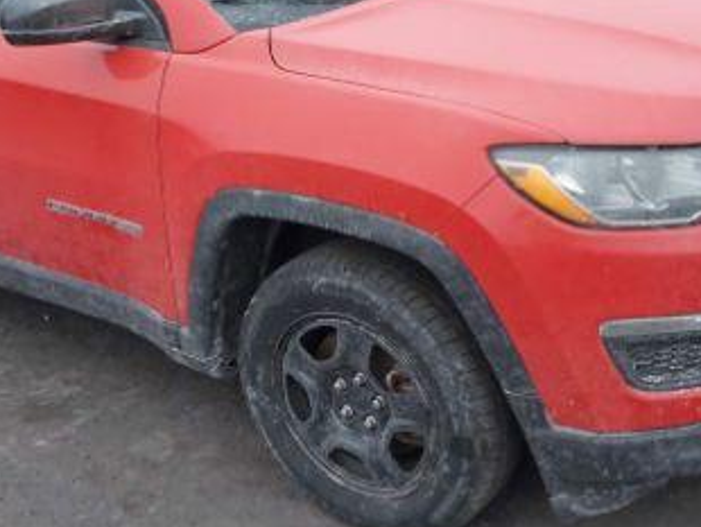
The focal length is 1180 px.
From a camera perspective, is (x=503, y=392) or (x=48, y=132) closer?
(x=503, y=392)

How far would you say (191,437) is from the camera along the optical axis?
11.9 feet

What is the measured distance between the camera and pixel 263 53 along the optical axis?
2822 mm

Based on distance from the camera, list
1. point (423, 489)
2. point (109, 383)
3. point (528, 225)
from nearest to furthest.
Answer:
point (528, 225), point (423, 489), point (109, 383)

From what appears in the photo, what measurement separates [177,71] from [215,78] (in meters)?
0.14

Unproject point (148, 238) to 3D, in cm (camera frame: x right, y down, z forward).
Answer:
(-54, -7, 317)

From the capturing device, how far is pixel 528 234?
242cm

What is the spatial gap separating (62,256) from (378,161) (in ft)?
4.32

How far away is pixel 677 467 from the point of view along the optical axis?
8.46 ft

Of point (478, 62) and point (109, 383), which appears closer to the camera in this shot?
point (478, 62)

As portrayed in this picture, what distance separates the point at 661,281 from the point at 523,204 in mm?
311

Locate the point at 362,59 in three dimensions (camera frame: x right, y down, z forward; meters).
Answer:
(0.03, -0.46, 2.67)

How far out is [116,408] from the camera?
384 cm

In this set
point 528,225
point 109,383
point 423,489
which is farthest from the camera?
point 109,383

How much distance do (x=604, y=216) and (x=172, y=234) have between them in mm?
1191

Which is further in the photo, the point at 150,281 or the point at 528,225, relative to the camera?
the point at 150,281

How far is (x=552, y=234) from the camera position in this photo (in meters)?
2.41

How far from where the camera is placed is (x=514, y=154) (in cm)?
243

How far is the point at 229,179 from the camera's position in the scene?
284cm

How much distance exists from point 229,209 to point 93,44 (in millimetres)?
647

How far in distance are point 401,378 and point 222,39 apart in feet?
3.09

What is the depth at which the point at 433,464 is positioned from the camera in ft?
9.31

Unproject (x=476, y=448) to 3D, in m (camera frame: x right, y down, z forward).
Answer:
(0.28, 0.42, 2.74)
